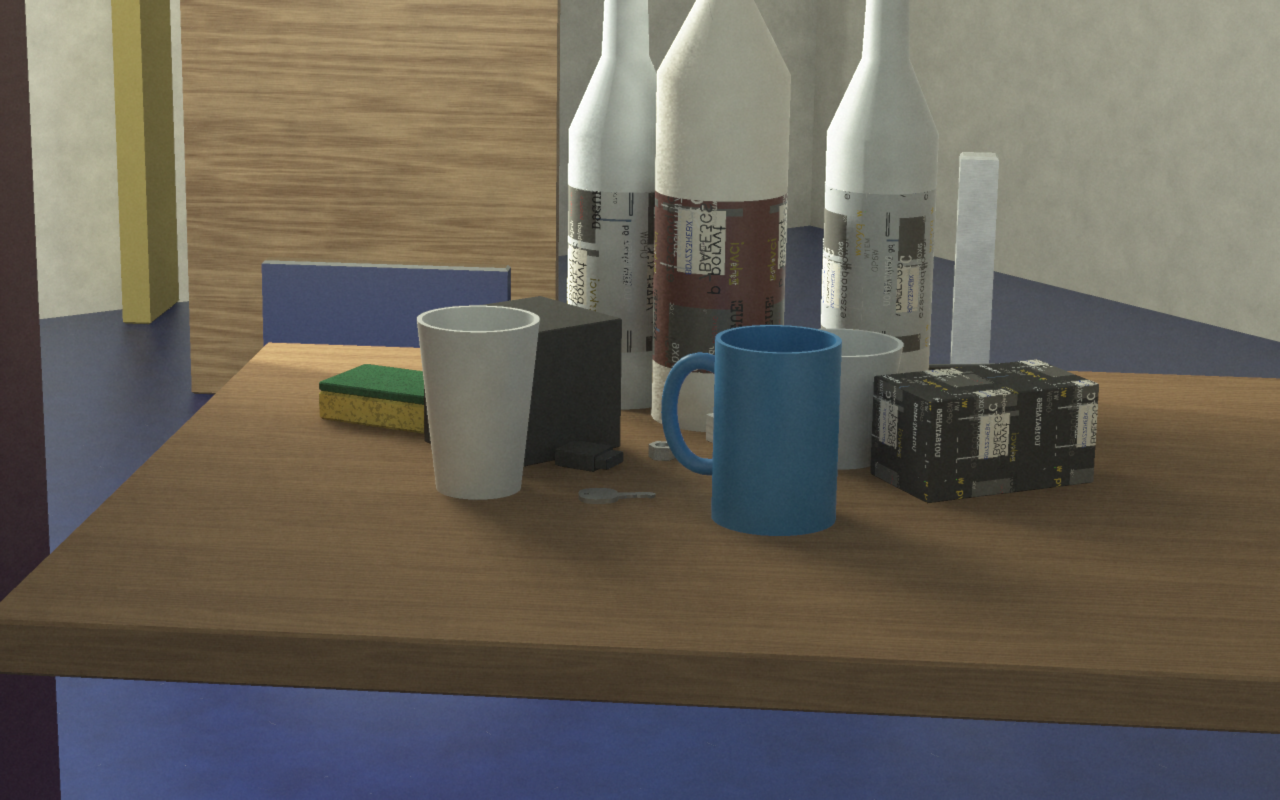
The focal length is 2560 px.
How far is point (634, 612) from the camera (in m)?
1.34
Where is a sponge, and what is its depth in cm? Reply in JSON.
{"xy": [375, 397], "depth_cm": 168.8}
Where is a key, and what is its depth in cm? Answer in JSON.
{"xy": [609, 495], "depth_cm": 153.8}
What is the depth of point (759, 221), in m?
1.67
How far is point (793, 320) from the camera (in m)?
4.92
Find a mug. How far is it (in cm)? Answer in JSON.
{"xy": [767, 428], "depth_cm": 145.9}
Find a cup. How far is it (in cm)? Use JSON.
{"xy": [478, 396], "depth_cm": 151.3}
